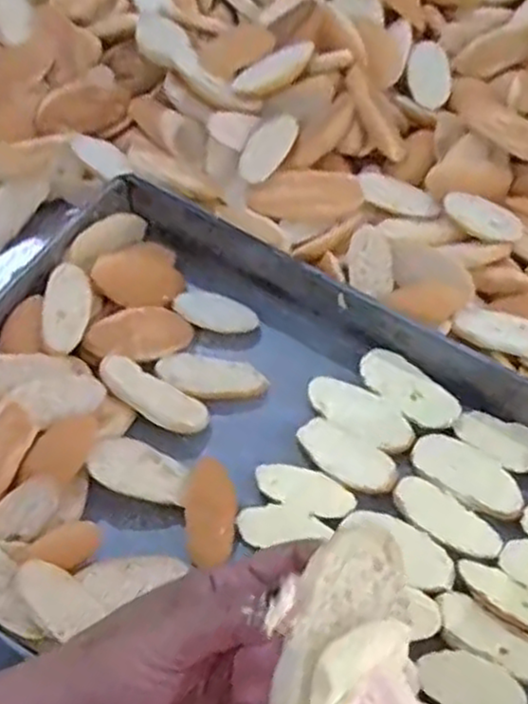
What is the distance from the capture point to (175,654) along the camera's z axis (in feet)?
0.787

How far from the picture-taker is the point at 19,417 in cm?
52.5

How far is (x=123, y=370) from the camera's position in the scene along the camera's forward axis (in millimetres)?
569

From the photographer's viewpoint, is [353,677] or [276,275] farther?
[276,275]

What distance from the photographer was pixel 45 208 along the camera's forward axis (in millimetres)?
707

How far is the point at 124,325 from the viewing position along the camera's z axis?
61.6 cm

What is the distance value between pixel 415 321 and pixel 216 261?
0.582 feet

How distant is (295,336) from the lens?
2.063ft

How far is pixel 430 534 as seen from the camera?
0.519 m

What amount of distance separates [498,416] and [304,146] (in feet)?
0.995

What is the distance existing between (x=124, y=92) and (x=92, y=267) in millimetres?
238

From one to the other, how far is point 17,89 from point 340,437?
1.569 ft

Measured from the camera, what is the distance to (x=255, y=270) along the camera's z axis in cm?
62.9

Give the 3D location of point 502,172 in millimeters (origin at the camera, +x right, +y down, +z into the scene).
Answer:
(218, -157, 698)

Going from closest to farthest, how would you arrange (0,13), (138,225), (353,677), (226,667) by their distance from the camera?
1. (353,677)
2. (226,667)
3. (138,225)
4. (0,13)

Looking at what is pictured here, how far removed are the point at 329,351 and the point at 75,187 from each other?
0.291 metres

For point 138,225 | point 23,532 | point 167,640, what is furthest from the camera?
point 138,225

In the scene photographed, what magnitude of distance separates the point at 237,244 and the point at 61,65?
0.290 meters

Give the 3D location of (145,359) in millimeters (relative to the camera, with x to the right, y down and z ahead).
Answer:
(-98, 10, 611)

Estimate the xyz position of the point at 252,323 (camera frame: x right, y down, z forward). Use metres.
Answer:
(-0.009, -0.020, 0.642)

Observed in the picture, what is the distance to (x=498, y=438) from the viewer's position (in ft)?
1.851

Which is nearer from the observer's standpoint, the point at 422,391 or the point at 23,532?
the point at 23,532

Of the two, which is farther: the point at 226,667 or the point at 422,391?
the point at 422,391
